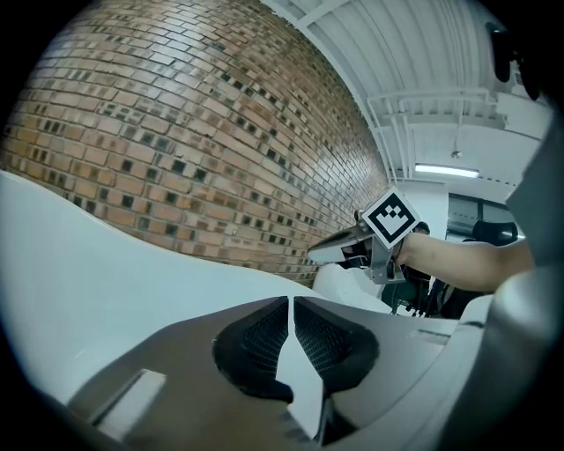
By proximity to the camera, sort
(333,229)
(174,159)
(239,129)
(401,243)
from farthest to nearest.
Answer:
(333,229)
(239,129)
(174,159)
(401,243)

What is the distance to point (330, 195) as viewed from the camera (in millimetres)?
1042

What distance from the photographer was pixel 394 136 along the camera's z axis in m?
1.59

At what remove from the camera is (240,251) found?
25.10 inches

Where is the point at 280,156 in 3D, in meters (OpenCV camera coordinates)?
(-0.017, -0.381, 0.677)

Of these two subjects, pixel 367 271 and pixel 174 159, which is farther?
pixel 174 159

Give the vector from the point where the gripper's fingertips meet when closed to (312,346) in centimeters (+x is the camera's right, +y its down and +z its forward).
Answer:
(1.2, 3.2, -3.6)

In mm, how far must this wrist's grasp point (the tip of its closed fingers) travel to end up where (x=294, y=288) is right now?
569

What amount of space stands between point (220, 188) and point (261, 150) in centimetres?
27.5

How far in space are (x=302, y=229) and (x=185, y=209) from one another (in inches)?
26.87

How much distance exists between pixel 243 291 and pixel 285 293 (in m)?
0.20

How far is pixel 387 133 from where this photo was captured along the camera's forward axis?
5.270ft

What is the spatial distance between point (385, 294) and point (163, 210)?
1817mm

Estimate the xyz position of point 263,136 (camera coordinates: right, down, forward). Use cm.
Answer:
(-10.3, -44.5, 58.9)

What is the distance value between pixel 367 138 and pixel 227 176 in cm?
186.2

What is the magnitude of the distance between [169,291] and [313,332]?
0.58 metres

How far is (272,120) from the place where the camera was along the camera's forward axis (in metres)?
0.60

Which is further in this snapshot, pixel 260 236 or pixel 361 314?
pixel 260 236

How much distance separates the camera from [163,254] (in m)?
0.39

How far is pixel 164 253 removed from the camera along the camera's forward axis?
1.285 ft

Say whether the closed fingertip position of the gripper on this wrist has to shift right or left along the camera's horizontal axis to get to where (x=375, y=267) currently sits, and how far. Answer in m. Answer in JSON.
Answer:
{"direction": "right", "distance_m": 0.135}

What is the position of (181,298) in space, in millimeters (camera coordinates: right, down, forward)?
(-408, 288, 414)

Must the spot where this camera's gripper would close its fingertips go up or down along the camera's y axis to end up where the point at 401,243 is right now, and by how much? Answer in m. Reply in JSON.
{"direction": "up", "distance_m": 0.025}

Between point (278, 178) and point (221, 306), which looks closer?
point (221, 306)

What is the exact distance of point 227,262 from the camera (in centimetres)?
60.4

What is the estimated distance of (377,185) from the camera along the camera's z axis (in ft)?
6.23

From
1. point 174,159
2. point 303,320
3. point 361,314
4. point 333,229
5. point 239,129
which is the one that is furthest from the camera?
point 333,229
